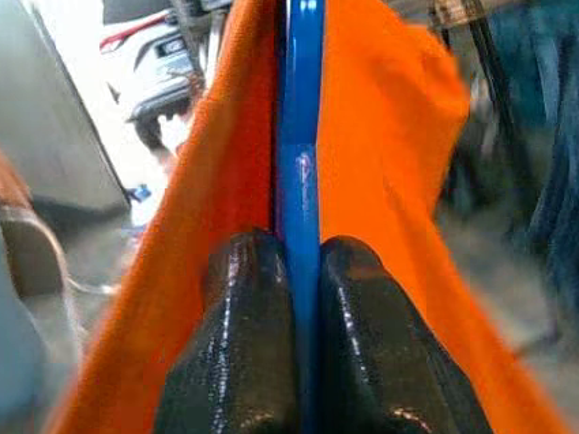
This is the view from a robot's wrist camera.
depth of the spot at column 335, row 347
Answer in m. 0.072
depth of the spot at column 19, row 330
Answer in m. 0.950
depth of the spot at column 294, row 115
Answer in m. 0.100
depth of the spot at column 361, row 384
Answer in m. 0.064
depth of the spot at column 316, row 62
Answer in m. 0.101
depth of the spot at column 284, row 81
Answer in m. 0.102
